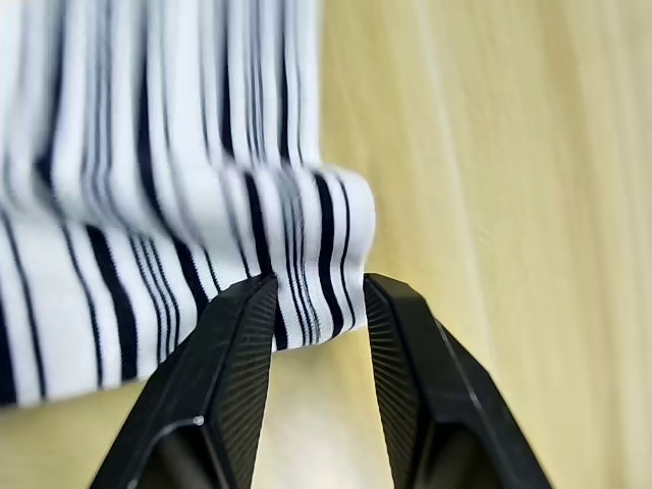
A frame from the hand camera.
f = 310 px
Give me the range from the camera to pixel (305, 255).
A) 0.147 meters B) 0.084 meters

B

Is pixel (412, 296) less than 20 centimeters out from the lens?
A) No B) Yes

B

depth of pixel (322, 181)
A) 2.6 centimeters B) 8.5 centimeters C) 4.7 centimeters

B

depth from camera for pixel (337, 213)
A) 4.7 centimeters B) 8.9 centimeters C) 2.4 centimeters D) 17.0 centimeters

B

